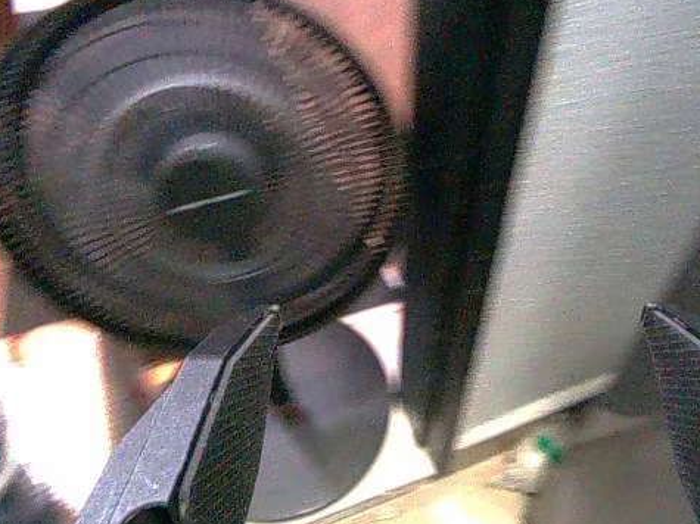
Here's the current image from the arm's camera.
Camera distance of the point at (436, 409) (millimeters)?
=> 722 mm
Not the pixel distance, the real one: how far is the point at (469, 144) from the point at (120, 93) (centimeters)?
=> 26.7 cm
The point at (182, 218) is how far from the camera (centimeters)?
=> 51.5 cm
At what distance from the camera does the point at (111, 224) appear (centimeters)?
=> 51.2 cm
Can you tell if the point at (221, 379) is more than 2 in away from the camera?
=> yes
